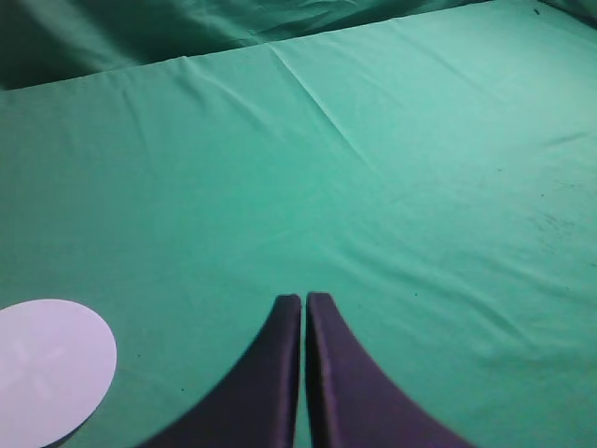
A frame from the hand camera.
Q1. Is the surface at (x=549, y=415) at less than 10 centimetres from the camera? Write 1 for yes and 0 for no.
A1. 0

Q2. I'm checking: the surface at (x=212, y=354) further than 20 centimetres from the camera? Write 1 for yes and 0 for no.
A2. 1

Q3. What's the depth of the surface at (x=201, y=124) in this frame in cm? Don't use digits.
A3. Fifty-six centimetres

